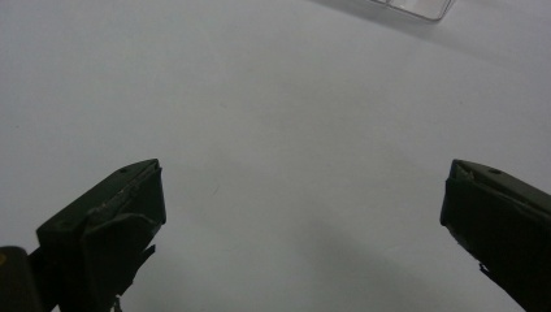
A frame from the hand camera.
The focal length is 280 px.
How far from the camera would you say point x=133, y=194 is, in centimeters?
7.3 centimeters

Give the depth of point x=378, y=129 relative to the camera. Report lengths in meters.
0.175 meters

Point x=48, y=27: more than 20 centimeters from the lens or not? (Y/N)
Y

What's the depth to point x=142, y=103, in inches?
7.9 inches

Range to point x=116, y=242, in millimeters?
65 millimeters

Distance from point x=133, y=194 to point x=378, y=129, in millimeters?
146 millimeters

